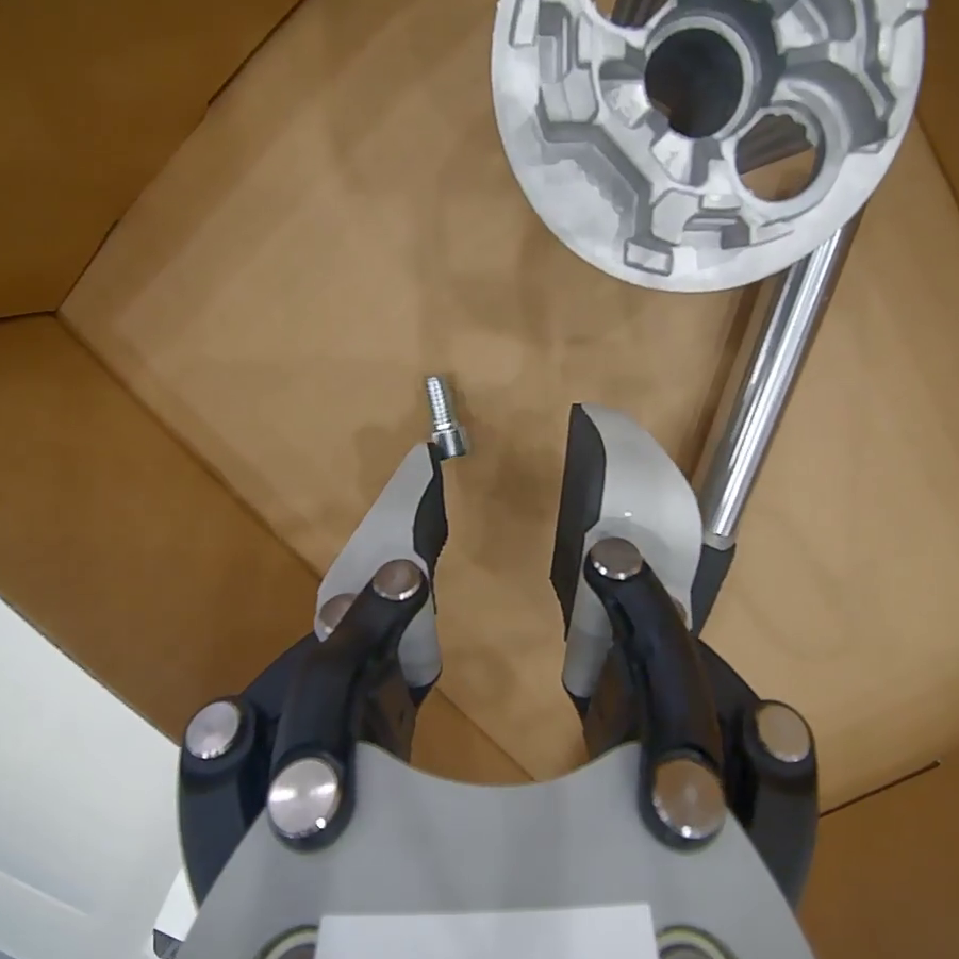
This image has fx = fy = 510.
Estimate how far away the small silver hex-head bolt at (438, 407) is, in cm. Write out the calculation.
True size ≈ 2.3 cm
Endpoints: (431, 377), (451, 458)
Size in pixels = √((451 - 431)² + (458 - 377)²) = 83 px
Depth = focal length × true size / size in pixels = 510 × 2.3 / 83 = 14.1 cm
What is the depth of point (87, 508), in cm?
12.3
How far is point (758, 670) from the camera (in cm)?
17.7
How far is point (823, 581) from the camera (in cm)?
16.3
